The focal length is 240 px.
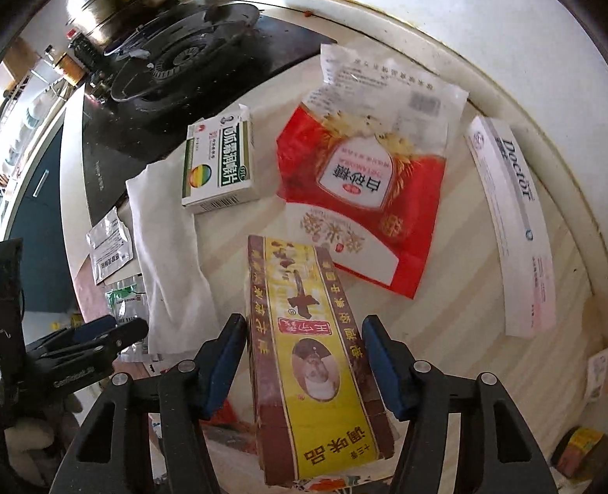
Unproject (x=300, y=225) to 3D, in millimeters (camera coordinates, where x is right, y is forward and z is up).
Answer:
(-3, 189, 17)

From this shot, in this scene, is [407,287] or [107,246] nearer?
[407,287]

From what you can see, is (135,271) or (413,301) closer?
(413,301)

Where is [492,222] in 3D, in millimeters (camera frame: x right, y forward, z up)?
(180, 180, 25)

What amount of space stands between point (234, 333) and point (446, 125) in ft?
0.834

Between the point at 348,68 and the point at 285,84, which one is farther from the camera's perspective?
the point at 285,84

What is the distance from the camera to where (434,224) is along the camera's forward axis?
0.188 meters

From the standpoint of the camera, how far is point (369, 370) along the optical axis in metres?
0.095

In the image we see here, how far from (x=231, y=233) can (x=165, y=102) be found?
0.226 m

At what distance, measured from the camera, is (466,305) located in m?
0.171

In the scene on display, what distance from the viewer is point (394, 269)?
0.179 meters

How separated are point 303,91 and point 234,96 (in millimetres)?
82

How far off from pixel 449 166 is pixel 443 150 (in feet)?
0.056

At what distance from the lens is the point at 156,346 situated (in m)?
0.197

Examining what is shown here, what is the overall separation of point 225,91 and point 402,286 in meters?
0.288

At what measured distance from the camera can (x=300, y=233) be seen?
0.619 ft

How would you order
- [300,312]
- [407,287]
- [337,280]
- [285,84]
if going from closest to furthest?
[300,312] < [337,280] < [407,287] < [285,84]

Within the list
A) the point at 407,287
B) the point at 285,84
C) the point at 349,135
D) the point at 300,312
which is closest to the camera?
the point at 300,312

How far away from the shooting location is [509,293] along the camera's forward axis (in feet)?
0.521

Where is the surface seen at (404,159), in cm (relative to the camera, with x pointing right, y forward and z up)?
(8.9, 19.4, 7.9)

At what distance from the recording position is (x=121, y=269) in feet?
0.713

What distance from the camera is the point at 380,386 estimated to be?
78 mm
